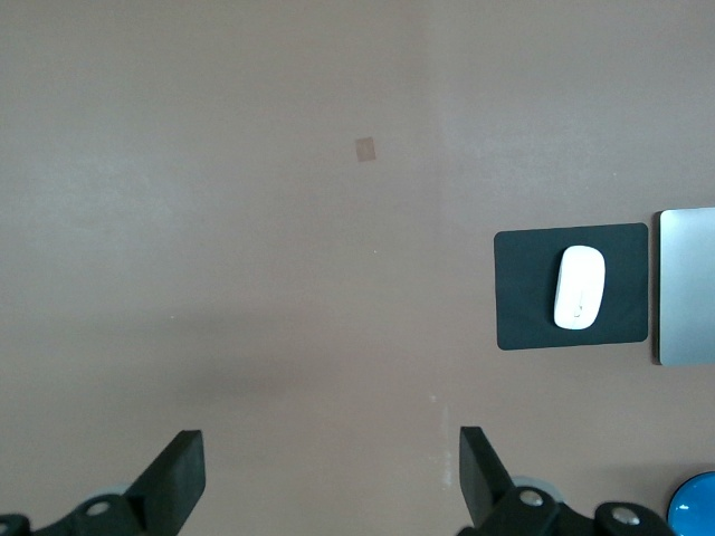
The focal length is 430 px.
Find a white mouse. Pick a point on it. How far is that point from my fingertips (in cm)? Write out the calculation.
Where the fingertips would meet: at (333, 436), depth ~ 16.4 cm
White mouse: at (582, 274), depth ~ 56.3 cm
Forward = object depth - fingertip depth = 56.3 - 16.4 = 39.9 cm
Right of the fingertips ~ 30.0 cm
Down from the fingertips ~ -6.1 cm
Total distance = sqrt(forward**2 + right**2 + down**2) = sqrt(39.9**2 + 30.0**2 + (-6.1)**2) = 50.3 cm
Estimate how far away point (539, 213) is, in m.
0.573
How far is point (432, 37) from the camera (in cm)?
54.7
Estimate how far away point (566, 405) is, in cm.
60.2
